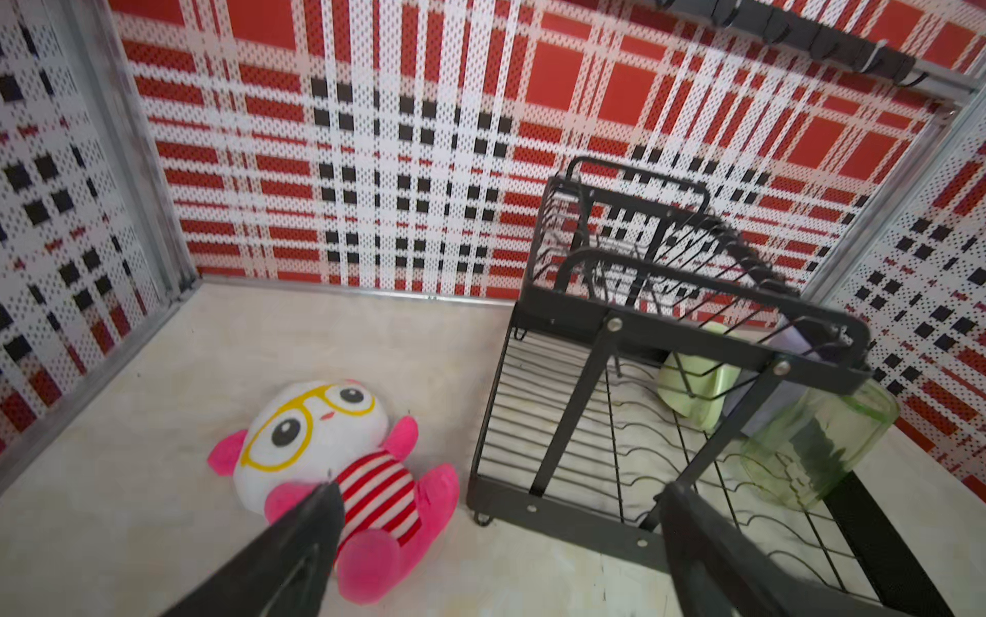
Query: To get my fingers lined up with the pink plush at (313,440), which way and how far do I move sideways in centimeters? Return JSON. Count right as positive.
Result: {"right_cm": -14.7}
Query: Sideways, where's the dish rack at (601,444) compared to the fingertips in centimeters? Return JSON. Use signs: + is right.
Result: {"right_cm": 12.4}
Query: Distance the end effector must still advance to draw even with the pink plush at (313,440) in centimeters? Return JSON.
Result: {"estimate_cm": 13.8}
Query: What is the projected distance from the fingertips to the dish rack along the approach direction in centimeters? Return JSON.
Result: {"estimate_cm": 23.9}
